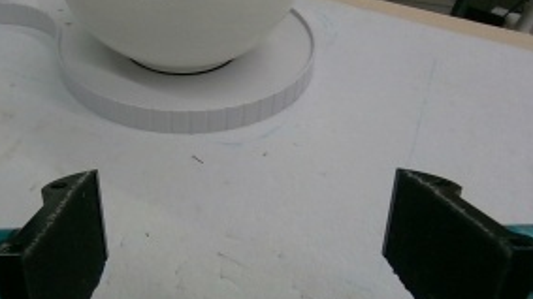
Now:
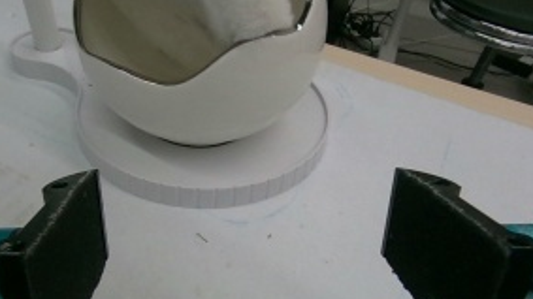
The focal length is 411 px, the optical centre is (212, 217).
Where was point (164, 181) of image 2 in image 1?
[155, 107]
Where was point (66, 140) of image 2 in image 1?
[49, 79]
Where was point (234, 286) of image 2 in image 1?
[234, 201]
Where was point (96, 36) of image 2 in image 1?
out of view
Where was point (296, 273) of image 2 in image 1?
[295, 185]
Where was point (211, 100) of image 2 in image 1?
[199, 10]
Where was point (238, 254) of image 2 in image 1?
[235, 172]
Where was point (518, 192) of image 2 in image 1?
[504, 103]
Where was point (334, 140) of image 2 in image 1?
[321, 65]
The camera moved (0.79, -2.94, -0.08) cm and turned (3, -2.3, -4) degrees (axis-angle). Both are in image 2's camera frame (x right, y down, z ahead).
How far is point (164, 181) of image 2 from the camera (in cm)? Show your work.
Match in image 1: (155, 107)
Lens distortion: small
Without the rotation = (155, 107) rotated by (-3, 2.3, 4) degrees = (179, 127)
Shift in y = 127 - 181 = -54 px
Pixels from centre = 127 - 217 = -90 px
Depth = (focal length · move down - pixels from centre · move ahead) / shift = (411 · (-2.94) - (-90) · (-0.08)) / (-54) = (-1208.34 - 7.2) / (-54) = -1215.54 / (-54) = 22.5 cm
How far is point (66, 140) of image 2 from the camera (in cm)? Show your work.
Match in image 1: (49, 79)
Lens distortion: small
Without the rotation = (49, 79) rotated by (-3, 2.3, 4) degrees = (79, 94)
Shift in y = 94 - 140 = -46 px
Pixels from centre = 94 - 217 = -123 px
Depth = (focal length · move down - pixels from centre · move ahead) / shift = (411 · (-2.94) - (-123) · (-0.08)) / (-46) = (-1208.34 - 9.84) / (-46) = -1218.18 / (-46) = 26.5 cm
